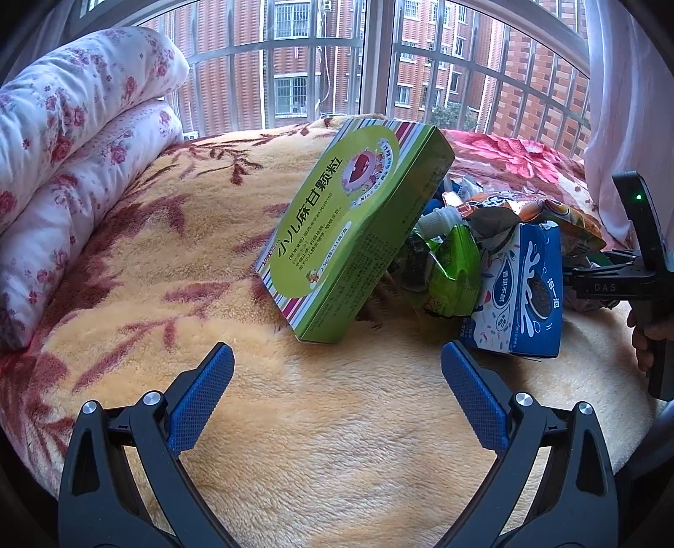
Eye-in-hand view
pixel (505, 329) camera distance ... 0.110 m.
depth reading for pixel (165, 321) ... 0.150 m.
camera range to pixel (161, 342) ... 0.135 m.
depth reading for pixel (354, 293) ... 0.143 m.
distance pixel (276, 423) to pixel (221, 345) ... 0.049 m.
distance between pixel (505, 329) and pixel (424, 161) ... 0.096 m.
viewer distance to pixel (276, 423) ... 0.112 m.
